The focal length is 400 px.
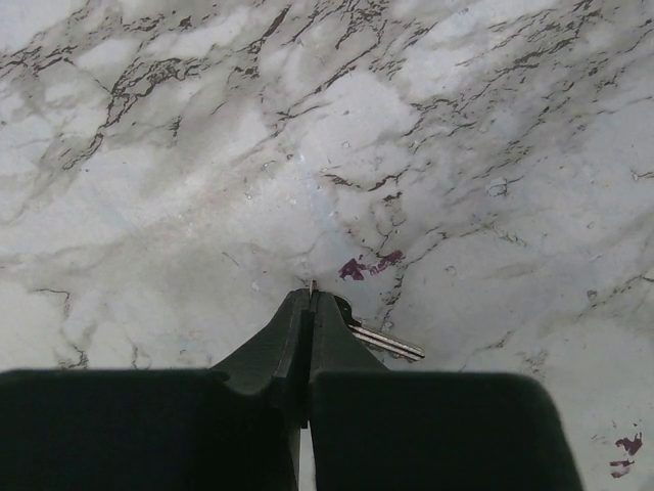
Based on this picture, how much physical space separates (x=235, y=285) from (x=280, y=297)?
1.8 cm

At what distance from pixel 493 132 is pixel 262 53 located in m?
0.087

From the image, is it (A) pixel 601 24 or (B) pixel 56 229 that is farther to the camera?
(B) pixel 56 229

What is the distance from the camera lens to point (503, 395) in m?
0.033

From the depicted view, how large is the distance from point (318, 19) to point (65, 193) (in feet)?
0.384

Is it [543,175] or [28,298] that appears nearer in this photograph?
[543,175]

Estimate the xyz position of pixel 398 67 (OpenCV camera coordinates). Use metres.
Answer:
(0.024, -0.065, 0.140)

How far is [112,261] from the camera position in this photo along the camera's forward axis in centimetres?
16.1

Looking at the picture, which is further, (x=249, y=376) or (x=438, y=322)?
(x=438, y=322)

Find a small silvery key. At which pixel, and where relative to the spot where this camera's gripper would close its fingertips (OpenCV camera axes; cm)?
(386, 343), offset (2.9, 1.8, 1.1)

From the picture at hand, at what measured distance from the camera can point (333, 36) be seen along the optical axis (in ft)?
0.458

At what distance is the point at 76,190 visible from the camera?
6.13 inches

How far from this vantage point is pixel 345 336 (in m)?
0.100

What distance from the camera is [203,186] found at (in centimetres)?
15.3

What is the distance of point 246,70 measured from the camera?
14.4cm

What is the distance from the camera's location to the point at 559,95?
0.139m

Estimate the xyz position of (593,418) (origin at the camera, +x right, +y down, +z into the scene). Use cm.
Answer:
(10.8, 6.9, 16.2)

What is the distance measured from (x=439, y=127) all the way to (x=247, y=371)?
4.33 inches
